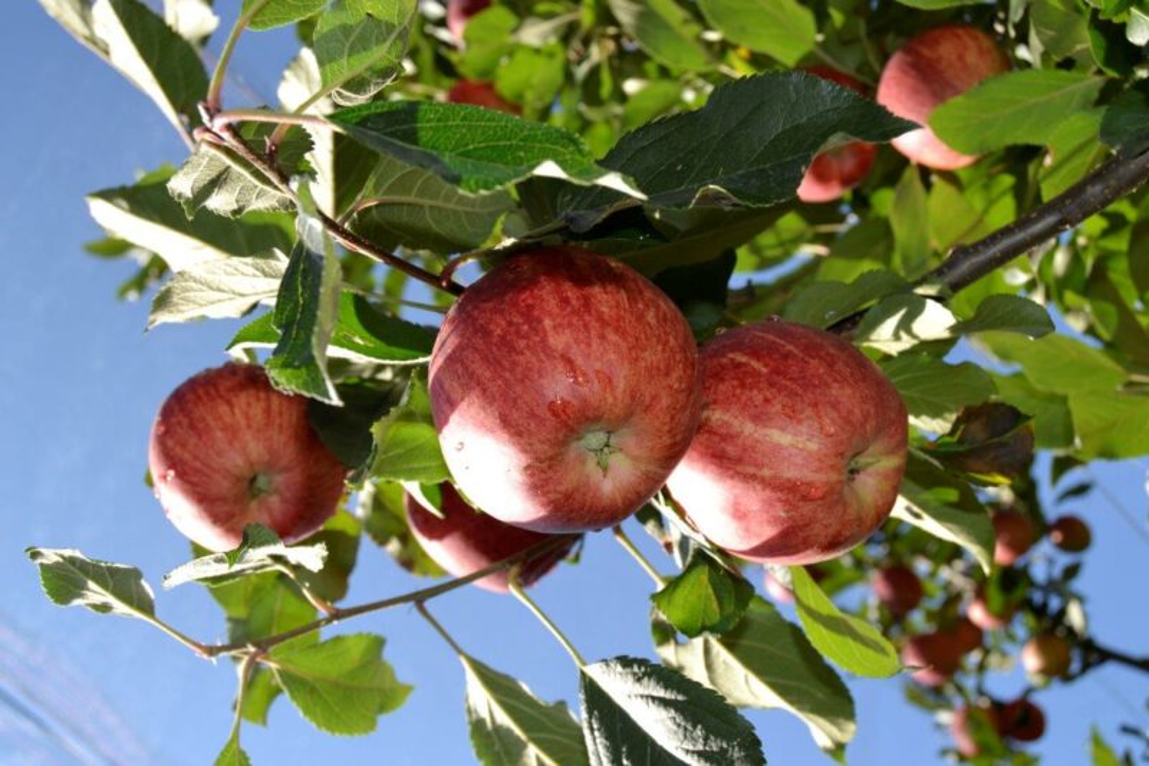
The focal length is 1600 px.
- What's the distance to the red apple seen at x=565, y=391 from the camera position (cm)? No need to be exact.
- 42 centimeters
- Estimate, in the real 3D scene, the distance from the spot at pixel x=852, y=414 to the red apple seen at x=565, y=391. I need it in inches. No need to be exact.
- 4 inches
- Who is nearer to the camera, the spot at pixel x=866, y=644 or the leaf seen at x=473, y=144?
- The leaf seen at x=473, y=144
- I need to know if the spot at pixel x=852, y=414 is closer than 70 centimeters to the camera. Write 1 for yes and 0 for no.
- 1
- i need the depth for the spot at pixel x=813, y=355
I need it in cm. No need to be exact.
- 47 centimeters
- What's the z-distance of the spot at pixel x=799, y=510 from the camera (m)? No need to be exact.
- 0.46 meters
